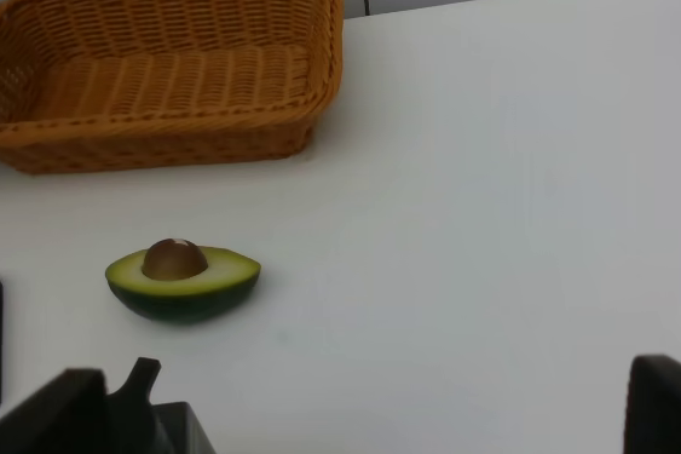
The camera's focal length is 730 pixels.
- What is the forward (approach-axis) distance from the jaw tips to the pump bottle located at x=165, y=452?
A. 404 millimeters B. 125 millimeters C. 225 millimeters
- B.
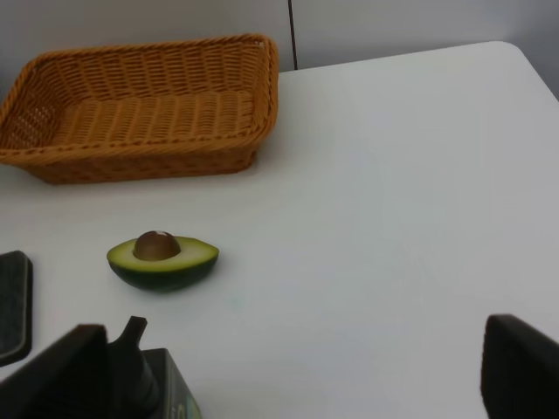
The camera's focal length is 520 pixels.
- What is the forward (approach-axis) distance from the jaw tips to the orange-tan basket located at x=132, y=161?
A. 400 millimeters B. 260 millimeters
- A.
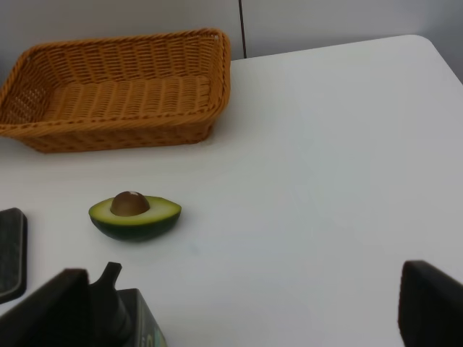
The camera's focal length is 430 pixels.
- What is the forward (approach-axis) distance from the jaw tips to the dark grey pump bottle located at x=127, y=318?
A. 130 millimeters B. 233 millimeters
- A.
